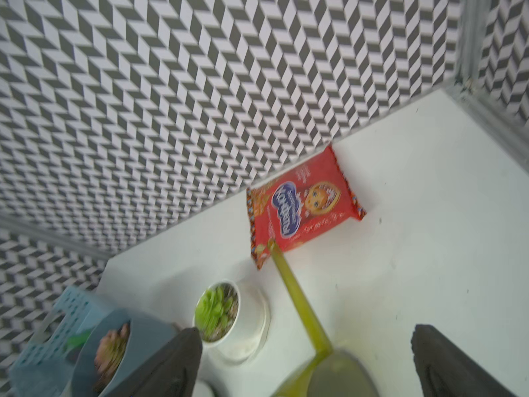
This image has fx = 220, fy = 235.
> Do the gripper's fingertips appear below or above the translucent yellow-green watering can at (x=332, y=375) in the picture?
above
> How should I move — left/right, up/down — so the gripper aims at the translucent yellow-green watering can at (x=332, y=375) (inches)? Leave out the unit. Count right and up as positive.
(+2.4, -9.6)
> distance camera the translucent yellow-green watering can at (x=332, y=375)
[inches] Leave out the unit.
12.1
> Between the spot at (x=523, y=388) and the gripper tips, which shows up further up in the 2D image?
the gripper tips
